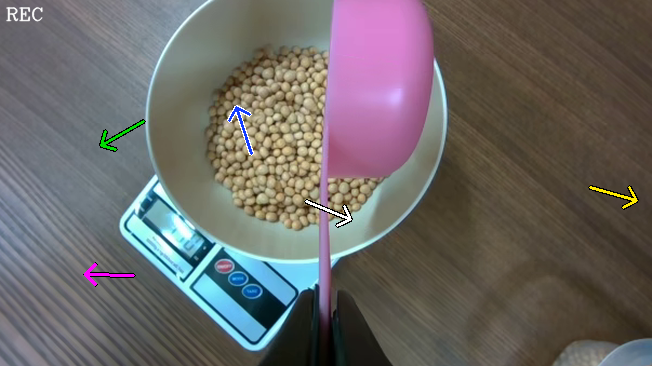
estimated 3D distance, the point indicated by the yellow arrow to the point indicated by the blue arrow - 32.8 centimeters
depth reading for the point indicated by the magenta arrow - 28.7 centimeters
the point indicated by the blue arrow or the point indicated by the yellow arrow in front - the point indicated by the blue arrow
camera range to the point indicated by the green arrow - 29.9 centimeters
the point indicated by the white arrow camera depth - 23.6 centimeters
